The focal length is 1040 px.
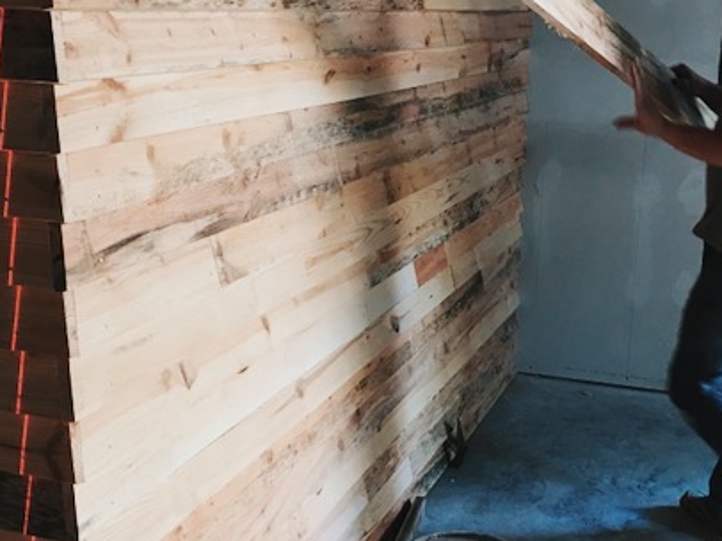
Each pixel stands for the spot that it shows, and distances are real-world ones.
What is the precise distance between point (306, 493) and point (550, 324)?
2.25m

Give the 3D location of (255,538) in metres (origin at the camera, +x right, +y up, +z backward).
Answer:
(-0.23, -0.58, -2.29)

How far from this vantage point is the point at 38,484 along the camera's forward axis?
5.66 feet

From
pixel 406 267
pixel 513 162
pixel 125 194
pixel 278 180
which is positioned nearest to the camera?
pixel 125 194

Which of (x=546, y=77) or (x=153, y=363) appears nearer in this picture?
(x=153, y=363)

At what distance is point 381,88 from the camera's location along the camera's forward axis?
276 cm

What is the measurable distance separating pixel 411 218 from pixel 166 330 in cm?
128

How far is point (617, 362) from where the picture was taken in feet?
14.6

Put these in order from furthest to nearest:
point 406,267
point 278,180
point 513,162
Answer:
point 513,162 → point 406,267 → point 278,180

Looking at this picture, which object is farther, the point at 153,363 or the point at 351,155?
the point at 351,155

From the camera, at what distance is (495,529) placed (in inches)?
129

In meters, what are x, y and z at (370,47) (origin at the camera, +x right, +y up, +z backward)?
(0.03, 0.57, -2.66)

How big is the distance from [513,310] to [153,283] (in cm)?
274

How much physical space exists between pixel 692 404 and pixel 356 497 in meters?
0.97

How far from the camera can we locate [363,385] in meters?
2.83

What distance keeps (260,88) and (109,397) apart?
2.37 feet

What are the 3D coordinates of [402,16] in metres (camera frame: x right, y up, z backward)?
(0.12, 0.69, -2.85)

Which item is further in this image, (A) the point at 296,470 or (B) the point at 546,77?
(B) the point at 546,77

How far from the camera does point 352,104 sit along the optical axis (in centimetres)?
260

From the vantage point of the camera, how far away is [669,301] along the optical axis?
4316mm

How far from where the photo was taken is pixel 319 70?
2.39m

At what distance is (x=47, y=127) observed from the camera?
1.59 meters

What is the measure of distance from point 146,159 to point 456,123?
5.80 feet
